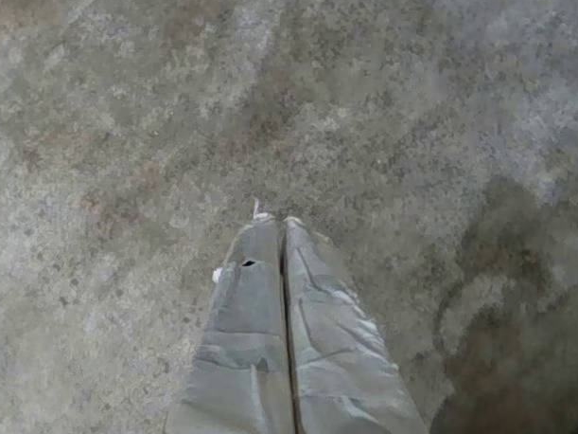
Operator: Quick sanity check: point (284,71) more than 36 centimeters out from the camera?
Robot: yes
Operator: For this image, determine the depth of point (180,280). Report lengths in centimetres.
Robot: 54.8 centimeters
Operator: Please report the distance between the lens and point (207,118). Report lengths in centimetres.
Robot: 55.5 centimeters
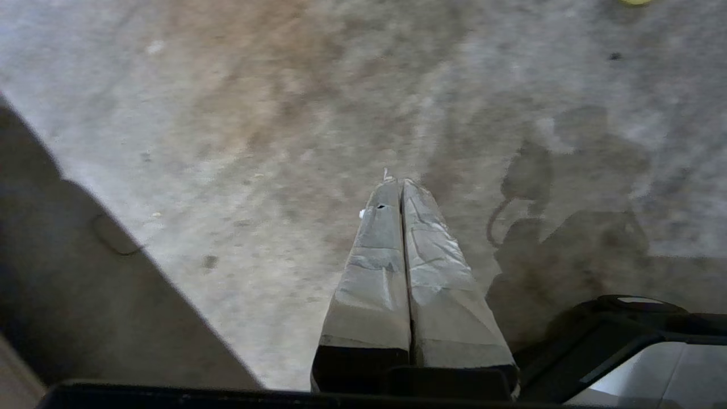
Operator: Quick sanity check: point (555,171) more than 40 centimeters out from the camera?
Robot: yes
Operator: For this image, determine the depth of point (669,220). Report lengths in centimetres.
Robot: 53.5 centimeters
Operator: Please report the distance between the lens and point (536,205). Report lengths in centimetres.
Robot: 54.4 centimeters
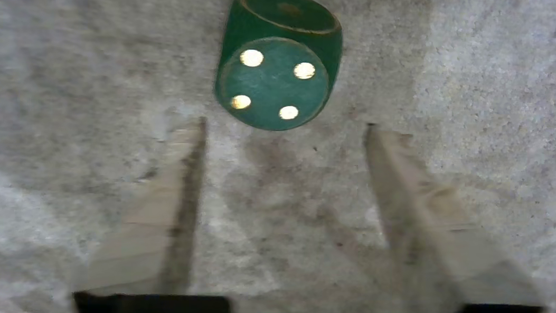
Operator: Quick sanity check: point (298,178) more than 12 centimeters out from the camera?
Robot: yes
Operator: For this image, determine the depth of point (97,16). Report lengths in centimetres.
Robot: 17.6 centimeters
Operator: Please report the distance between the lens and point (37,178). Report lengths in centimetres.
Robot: 25.8 centimeters
